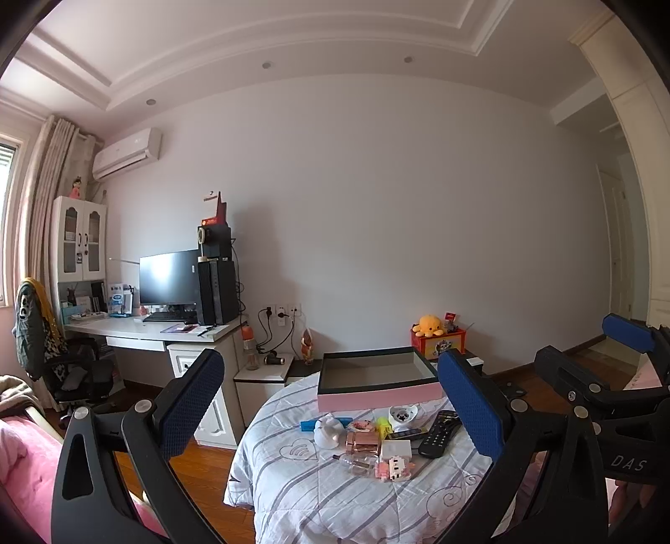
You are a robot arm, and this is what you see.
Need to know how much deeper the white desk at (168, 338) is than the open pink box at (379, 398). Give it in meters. Roughly 0.632 m.
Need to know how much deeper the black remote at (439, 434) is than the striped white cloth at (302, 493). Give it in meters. Roughly 0.088 m.
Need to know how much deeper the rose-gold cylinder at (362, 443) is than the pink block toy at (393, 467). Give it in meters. Roughly 0.057 m.
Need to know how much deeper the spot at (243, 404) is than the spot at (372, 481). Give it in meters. Roughly 1.034 m.
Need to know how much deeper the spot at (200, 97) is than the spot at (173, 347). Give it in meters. Roughly 0.521 m.
